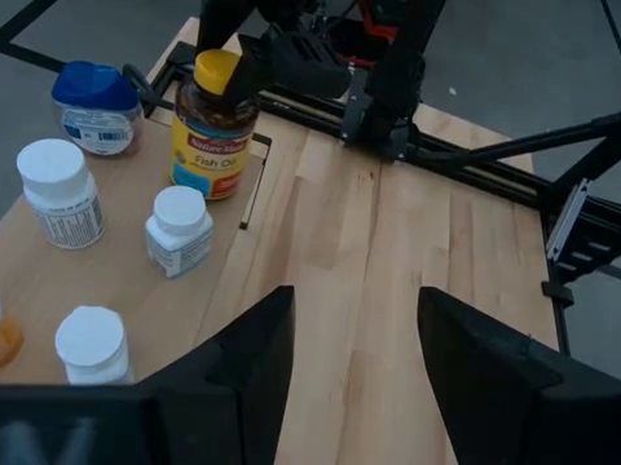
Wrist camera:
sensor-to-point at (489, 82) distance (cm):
263.6
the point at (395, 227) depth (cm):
68.5
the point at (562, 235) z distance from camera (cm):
74.5
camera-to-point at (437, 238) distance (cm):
69.8
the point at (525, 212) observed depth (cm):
79.4
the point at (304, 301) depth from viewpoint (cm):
57.2
